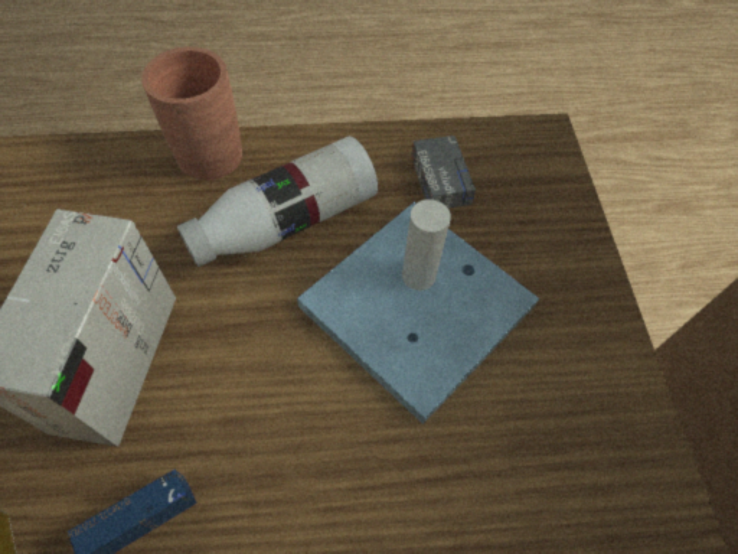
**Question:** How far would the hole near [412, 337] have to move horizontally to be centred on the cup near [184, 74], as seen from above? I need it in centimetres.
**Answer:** 22

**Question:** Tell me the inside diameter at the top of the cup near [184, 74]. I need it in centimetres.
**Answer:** 5

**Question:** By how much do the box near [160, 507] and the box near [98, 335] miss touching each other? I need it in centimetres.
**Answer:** 4

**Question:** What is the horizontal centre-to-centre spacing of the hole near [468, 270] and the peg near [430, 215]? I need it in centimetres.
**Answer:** 3

